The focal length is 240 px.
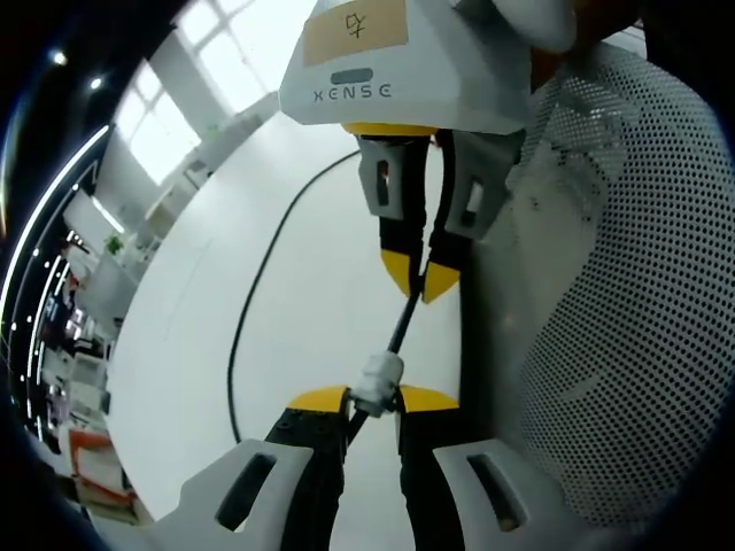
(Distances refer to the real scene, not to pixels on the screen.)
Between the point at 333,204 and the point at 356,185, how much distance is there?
0.055 meters

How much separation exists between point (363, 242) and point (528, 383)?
24.9 centimetres

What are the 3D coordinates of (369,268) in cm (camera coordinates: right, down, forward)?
(-0.3, -1.1, 28.6)

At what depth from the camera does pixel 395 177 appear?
128mm

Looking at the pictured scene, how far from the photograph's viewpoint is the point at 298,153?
2.047ft

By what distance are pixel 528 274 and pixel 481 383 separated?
4.59 inches

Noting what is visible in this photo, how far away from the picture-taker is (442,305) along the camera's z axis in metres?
0.227

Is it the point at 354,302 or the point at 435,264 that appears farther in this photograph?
the point at 354,302

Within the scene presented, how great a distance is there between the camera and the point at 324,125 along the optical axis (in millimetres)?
712

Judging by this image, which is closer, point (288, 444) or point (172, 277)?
point (288, 444)

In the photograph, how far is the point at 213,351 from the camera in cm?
30.3

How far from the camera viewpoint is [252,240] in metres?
0.427

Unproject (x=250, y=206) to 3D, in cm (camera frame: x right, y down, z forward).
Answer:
(-29.7, -17.7, 52.9)

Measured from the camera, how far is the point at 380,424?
0.184 meters

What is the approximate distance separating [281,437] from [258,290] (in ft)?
0.996

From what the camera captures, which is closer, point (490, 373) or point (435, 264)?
point (435, 264)

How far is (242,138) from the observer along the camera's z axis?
133.0cm
